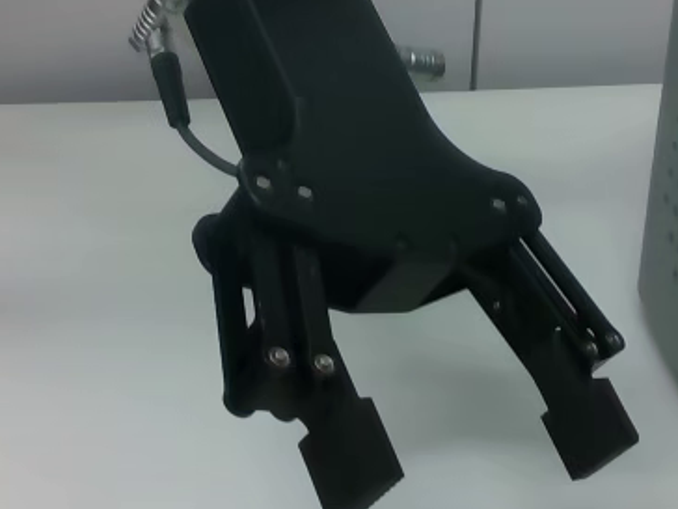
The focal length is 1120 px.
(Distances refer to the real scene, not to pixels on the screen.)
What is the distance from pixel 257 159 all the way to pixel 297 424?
0.15m

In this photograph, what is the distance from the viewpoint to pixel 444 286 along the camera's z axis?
0.950 ft

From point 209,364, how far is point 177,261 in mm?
81

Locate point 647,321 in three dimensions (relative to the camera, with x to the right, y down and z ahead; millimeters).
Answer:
(116, 25, 422)

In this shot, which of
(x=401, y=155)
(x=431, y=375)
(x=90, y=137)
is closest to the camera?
(x=401, y=155)

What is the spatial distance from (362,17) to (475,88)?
395 millimetres

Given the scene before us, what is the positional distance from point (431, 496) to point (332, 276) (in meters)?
0.11

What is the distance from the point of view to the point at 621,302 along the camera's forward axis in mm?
450

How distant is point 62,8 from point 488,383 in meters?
0.37

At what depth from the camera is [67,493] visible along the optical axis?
35.5 centimetres

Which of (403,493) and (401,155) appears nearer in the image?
(401,155)

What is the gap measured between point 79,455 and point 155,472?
2.8cm

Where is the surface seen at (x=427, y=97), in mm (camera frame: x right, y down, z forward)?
(51, -89, 649)

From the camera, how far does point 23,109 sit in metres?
0.64

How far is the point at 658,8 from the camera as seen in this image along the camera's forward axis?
2.203ft

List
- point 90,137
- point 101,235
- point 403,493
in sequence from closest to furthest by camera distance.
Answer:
point 403,493 < point 101,235 < point 90,137

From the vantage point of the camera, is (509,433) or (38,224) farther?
(38,224)

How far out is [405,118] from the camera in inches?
11.26

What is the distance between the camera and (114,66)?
66.4 cm

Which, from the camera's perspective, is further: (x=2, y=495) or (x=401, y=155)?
(x=2, y=495)

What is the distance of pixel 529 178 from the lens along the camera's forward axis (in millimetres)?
553

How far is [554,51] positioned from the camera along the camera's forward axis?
0.68 meters

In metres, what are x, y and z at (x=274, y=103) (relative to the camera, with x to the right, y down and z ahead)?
(-0.016, -0.037, 0.277)
